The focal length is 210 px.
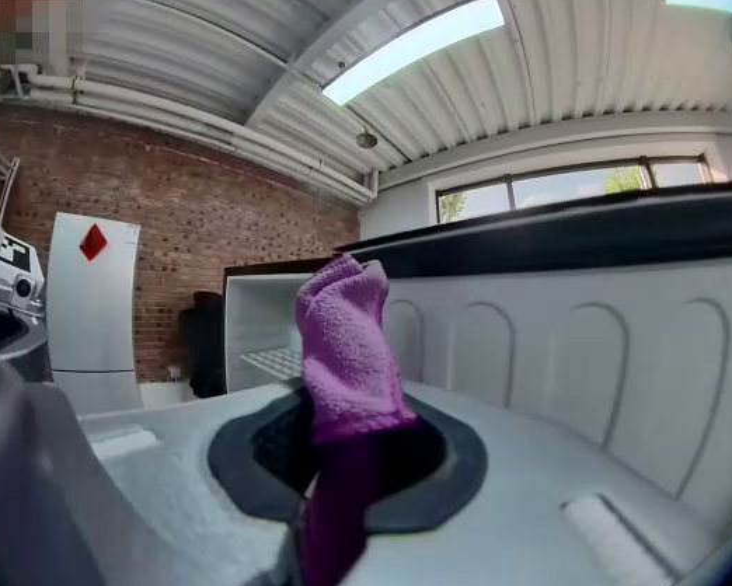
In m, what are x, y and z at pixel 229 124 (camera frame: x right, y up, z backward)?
(-1.058, 1.309, -1.153)

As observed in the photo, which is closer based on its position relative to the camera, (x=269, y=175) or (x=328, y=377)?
(x=328, y=377)

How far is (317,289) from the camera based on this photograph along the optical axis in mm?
108

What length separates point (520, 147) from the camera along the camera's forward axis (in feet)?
5.163

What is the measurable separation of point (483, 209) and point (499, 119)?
0.997 meters

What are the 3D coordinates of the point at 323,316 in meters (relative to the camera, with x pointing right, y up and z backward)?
(-0.020, -0.011, -0.097)

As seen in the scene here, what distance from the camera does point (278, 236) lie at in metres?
2.037

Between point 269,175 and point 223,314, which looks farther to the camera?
point 269,175

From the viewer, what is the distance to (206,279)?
5.000 feet

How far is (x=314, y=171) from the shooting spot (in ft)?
6.579

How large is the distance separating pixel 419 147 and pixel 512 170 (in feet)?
3.504

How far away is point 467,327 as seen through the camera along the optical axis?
0.405ft

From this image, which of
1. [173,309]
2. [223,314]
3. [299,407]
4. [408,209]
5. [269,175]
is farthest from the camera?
[408,209]

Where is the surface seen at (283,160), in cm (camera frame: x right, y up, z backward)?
(-79.2, 128.9, -173.5)

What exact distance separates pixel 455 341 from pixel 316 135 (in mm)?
2434

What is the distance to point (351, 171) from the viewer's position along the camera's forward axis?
8.276 feet

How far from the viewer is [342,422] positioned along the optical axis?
0.240 feet

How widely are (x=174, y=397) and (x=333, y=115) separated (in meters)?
2.872

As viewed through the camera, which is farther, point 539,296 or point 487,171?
point 487,171

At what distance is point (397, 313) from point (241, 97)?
7.284 feet

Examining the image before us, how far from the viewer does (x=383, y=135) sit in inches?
72.65

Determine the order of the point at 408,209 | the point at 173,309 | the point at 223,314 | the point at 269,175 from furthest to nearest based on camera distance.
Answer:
the point at 408,209, the point at 269,175, the point at 173,309, the point at 223,314

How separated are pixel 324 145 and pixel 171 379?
8.957ft
